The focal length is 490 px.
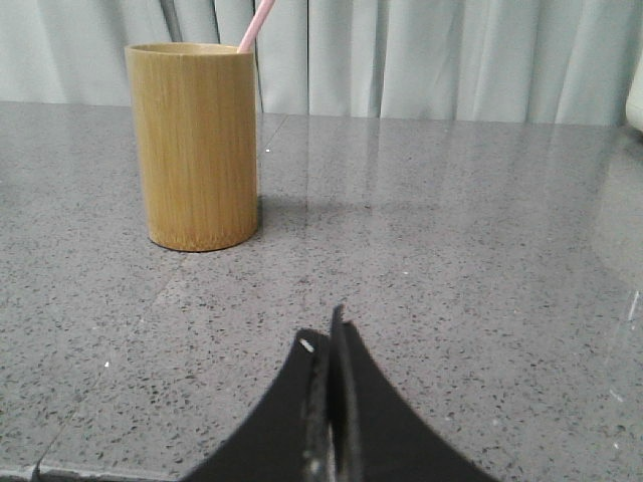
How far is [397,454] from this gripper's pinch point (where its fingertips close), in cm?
5.1

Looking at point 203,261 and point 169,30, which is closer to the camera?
point 203,261

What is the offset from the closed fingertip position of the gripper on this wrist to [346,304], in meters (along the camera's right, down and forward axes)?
(0.013, 0.012, 0.173)

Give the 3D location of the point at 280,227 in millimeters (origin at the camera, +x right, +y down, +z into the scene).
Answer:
(-29, -2, 385)

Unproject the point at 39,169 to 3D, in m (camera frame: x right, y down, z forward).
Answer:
(-0.281, -0.061, 0.504)

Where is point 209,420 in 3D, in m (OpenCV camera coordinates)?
(-0.046, 0.080, 0.209)

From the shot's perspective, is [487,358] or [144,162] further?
[144,162]

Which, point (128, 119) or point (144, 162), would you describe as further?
point (128, 119)

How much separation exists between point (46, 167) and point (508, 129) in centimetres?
58.3

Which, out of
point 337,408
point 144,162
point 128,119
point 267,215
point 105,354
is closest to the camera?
point 337,408

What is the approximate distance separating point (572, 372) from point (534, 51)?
1.862 feet

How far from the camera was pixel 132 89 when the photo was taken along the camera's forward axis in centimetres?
31.7

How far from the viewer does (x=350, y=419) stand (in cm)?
7.6

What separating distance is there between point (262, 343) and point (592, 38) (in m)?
0.643

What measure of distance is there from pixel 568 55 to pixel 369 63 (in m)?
0.269

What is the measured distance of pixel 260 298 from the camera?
0.293m

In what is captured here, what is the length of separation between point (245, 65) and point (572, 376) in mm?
254

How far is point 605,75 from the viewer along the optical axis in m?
0.681

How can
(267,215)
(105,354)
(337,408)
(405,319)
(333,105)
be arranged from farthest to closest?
(333,105), (267,215), (405,319), (105,354), (337,408)

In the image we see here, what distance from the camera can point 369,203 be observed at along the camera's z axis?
1.426 feet

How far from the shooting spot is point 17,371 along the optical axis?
0.767 ft

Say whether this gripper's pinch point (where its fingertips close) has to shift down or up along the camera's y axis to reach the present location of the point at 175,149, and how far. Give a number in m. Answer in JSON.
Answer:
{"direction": "up", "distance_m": 0.083}

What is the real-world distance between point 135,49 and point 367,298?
0.206 m

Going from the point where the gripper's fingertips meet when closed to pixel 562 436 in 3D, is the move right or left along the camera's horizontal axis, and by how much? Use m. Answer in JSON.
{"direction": "right", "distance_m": 0.097}

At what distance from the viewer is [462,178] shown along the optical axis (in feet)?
1.647

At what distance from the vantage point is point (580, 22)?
0.656m

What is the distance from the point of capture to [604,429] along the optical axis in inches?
8.21
